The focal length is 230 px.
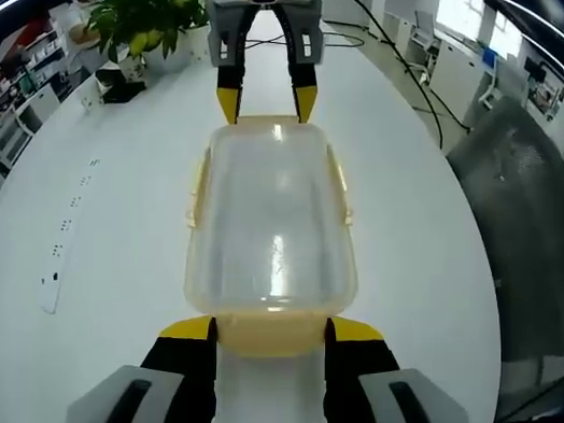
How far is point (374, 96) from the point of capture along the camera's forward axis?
1.280ft

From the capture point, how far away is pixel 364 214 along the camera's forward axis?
241 millimetres

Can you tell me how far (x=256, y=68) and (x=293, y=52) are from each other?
362 millimetres

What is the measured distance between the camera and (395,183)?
26.6cm

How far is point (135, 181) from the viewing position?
26.7 cm

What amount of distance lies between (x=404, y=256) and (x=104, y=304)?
0.327 m

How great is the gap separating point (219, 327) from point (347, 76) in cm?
52.3

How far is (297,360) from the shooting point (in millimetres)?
162

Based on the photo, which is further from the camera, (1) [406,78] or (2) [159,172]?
(1) [406,78]

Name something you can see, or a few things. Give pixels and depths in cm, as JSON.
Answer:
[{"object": "white bench", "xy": [93, 227], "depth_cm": 22.6}]

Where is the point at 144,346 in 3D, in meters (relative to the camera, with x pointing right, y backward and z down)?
(-0.129, -0.159, 0.128)

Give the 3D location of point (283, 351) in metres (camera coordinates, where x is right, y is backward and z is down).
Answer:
(0.002, -0.107, 0.076)

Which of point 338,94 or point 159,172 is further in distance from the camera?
point 338,94

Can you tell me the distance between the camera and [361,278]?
202 mm

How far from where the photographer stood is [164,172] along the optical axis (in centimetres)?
27.4

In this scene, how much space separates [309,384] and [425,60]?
12.471 ft

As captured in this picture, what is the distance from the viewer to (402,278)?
0.658ft

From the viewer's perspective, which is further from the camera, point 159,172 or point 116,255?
point 159,172
